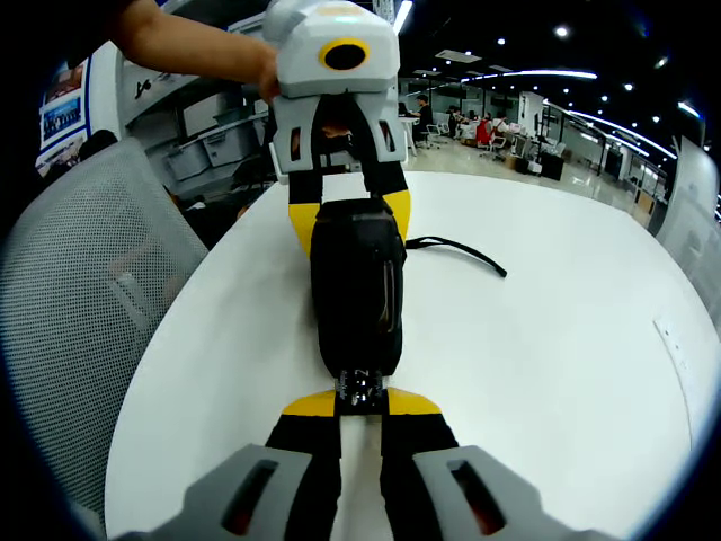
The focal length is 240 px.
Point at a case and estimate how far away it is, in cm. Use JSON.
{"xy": [354, 287], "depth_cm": 10.2}
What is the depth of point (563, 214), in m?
0.32
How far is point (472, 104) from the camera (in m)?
4.12
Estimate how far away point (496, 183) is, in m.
0.42
